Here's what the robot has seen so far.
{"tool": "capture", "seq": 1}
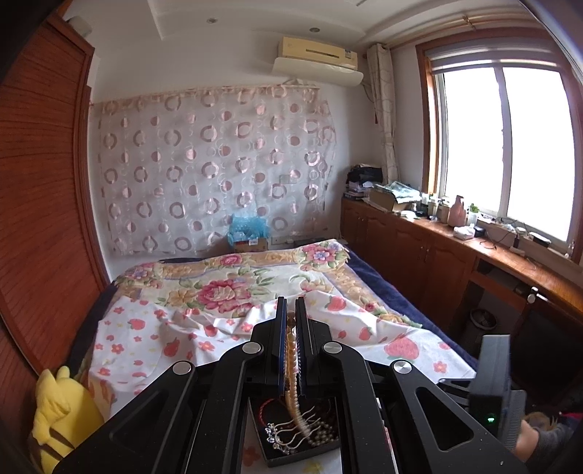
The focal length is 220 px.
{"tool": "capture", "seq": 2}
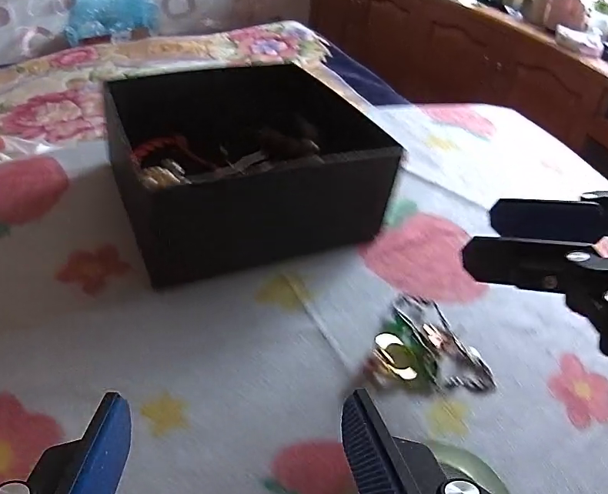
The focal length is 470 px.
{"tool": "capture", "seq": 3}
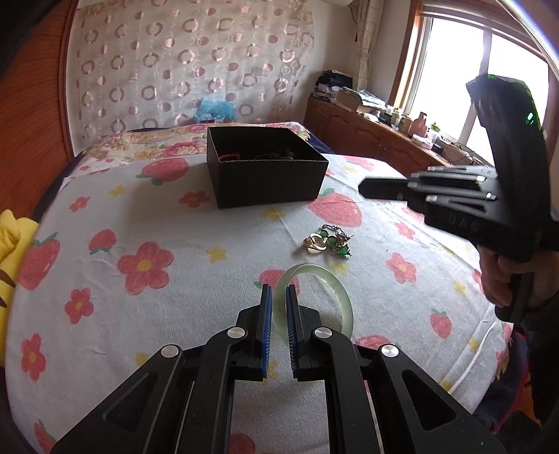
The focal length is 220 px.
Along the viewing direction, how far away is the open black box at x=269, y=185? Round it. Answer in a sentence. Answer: The open black box at x=269, y=185 lies at roughly 0.2 m from the camera.
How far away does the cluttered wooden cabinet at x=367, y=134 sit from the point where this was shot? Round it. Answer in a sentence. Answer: The cluttered wooden cabinet at x=367, y=134 appears at a camera distance of 1.4 m.
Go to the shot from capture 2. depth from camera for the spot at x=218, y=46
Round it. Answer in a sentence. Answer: The spot at x=218, y=46 sits 1.3 m from the camera.
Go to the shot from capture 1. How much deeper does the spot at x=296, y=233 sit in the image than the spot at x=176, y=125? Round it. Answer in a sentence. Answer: The additional distance from the camera to the spot at x=296, y=233, beyond the spot at x=176, y=125, is 0.7 m.
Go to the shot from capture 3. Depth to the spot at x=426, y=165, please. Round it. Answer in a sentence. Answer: The range from the camera to the spot at x=426, y=165 is 1.1 m.
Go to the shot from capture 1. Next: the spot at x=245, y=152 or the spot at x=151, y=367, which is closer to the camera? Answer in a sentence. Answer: Weighing the spot at x=245, y=152 against the spot at x=151, y=367 for camera distance, the nearer is the spot at x=151, y=367.
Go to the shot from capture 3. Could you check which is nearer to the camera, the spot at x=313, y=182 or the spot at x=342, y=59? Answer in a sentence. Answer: Weighing the spot at x=313, y=182 against the spot at x=342, y=59 for camera distance, the nearer is the spot at x=313, y=182.
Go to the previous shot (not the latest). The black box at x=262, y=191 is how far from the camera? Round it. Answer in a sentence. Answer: Measured from the camera, the black box at x=262, y=191 is 0.2 m away.
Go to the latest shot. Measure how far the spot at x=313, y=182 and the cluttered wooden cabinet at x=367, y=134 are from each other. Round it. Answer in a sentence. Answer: The distance of the spot at x=313, y=182 from the cluttered wooden cabinet at x=367, y=134 is about 1.5 m.
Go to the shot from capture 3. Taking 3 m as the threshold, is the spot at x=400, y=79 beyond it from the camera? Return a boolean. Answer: False
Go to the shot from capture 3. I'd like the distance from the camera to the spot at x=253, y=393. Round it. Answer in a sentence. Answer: The spot at x=253, y=393 appears at a camera distance of 0.1 m.
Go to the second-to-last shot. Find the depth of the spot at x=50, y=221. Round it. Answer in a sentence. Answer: The camera sees the spot at x=50, y=221 at a depth of 0.2 m.
